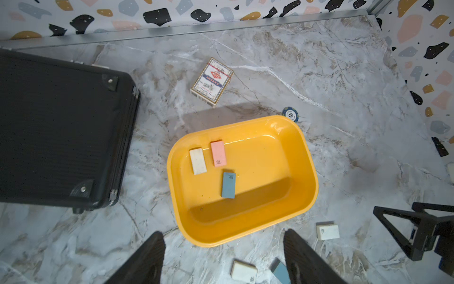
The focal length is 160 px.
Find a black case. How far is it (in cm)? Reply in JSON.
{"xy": [68, 105], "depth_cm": 23.7}
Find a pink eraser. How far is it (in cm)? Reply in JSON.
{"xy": [218, 151], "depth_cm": 30.6}
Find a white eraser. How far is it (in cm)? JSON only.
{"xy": [327, 231], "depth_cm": 32.0}
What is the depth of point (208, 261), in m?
0.28
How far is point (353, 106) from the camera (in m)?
0.41
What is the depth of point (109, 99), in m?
0.25
